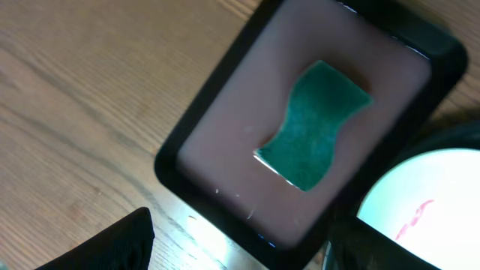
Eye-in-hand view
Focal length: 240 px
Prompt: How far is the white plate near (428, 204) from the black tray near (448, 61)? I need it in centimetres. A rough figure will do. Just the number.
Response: 14

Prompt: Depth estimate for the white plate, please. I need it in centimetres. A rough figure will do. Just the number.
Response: 25

